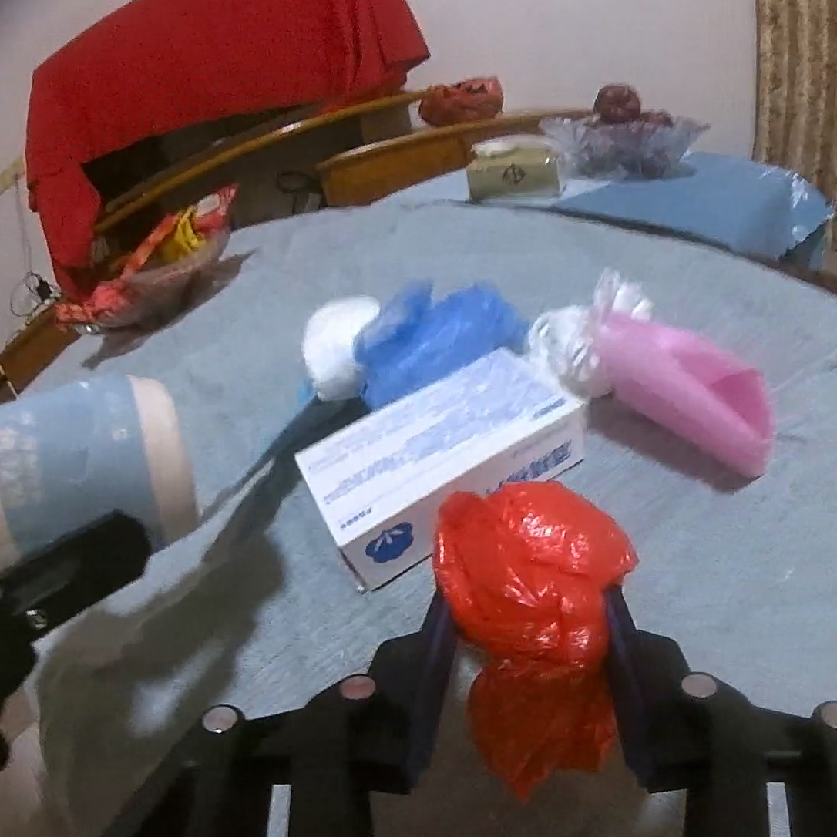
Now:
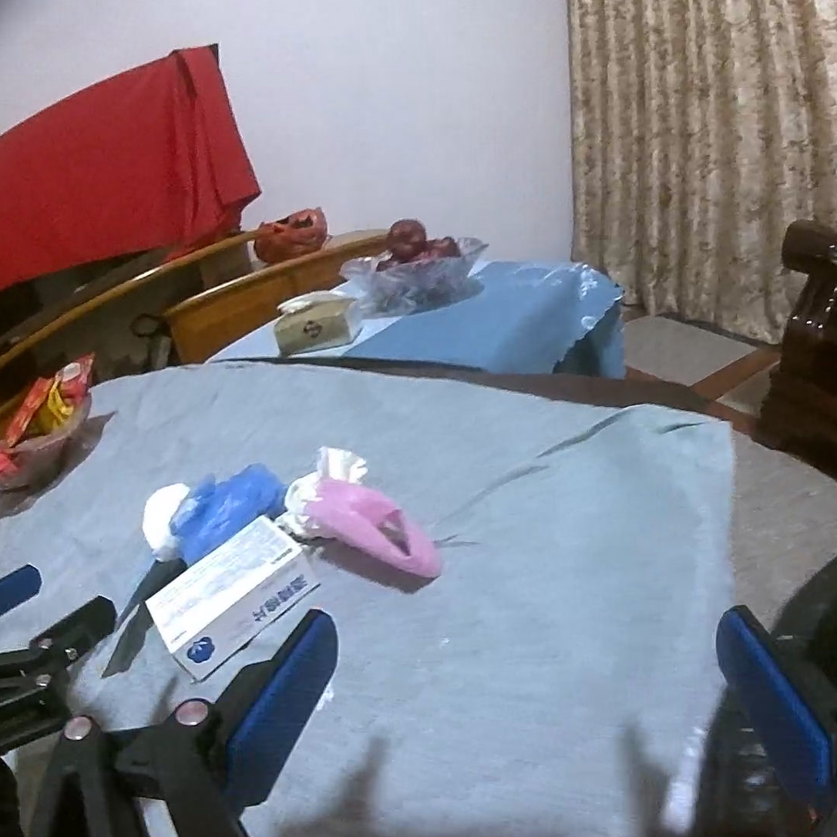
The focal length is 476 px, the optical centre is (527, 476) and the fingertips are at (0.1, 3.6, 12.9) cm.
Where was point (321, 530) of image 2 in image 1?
[610, 380]
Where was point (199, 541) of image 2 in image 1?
[399, 373]
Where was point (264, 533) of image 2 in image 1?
[511, 373]
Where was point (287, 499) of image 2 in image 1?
[531, 336]
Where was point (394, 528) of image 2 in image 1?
[739, 395]
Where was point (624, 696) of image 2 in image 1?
out of view
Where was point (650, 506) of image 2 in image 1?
out of view
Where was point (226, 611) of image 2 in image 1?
[450, 484]
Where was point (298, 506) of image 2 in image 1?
[572, 343]
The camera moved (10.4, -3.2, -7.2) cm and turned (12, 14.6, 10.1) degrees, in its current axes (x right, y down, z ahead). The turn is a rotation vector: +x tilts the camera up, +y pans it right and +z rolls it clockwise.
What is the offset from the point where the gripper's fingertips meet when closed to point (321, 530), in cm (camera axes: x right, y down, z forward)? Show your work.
Same point in image 1: (610, 380)
Lens distortion: too large to triangulate
Depth ≈ 27.7 cm
Right of the camera ≈ -13.0 cm
Down from the camera ≈ 3.4 cm
Offset = (right, down, depth) - fingertips = (-13.0, 3.4, 27.7) - (0.1, 3.6, 12.9) = (-13.1, -0.2, 14.8) cm
Between the fingers? no
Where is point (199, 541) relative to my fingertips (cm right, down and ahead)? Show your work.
Same point in image 1: (399, 373)
Lens distortion: too large to triangulate
Depth ≈ 24.2 cm
Right of the camera ≈ -20.5 cm
Down from the camera ≈ 4.0 cm
Offset = (right, down, depth) - fingertips = (-20.5, 4.0, 24.2) - (0.1, 3.6, 12.9) = (-20.6, 0.4, 11.3) cm
Between the fingers? no
